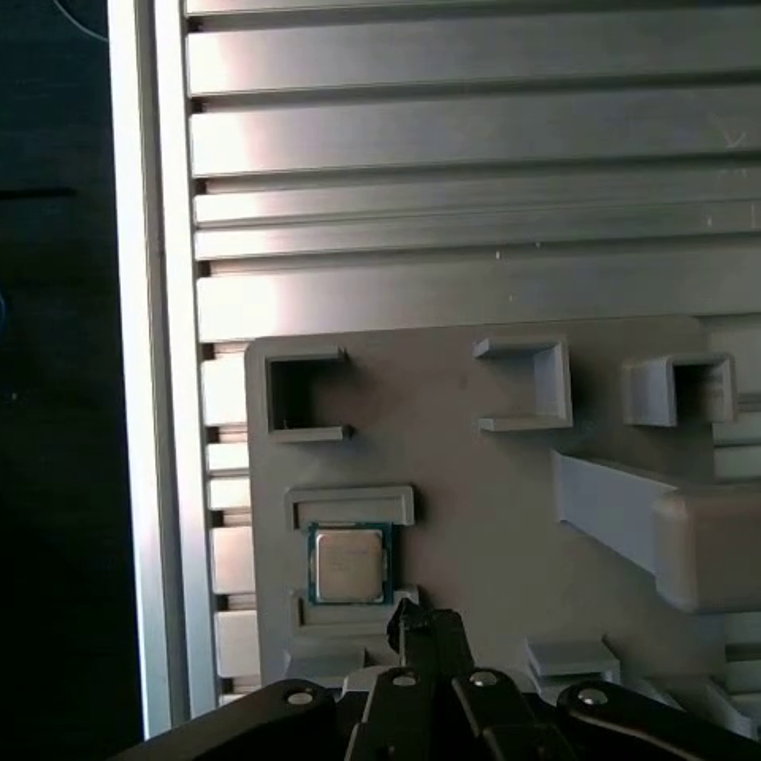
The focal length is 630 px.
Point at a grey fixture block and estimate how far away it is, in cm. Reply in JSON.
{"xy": [671, 389], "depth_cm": 25.5}
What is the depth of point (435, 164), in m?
0.302
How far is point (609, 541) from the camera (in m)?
0.230
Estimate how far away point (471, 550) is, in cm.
29.2
